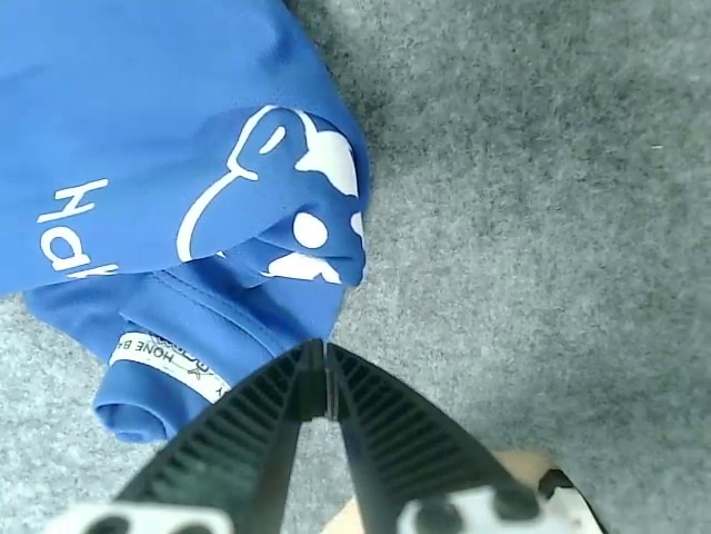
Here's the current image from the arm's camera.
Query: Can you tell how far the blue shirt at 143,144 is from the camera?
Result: 15.7 centimeters
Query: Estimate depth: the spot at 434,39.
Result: 18.3 centimeters
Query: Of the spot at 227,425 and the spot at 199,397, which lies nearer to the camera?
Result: The spot at 227,425
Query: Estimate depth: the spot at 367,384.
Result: 10.7 centimeters
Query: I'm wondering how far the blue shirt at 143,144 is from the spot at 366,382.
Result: 10.5 centimeters
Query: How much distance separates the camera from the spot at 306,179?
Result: 14.0 centimeters
